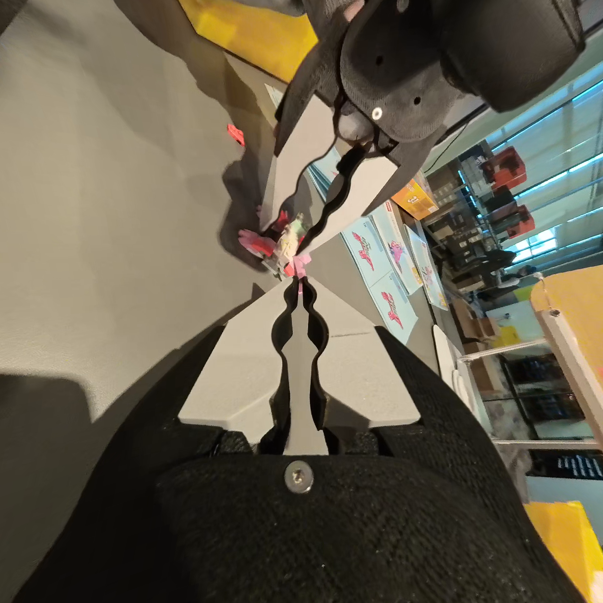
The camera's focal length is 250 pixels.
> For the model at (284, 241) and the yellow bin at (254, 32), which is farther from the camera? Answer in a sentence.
That would be the yellow bin.
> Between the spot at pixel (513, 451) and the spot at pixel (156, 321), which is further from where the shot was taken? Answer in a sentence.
The spot at pixel (513, 451) sits farther back.
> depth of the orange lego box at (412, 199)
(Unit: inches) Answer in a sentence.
It's roughly 23.9 inches from the lens.
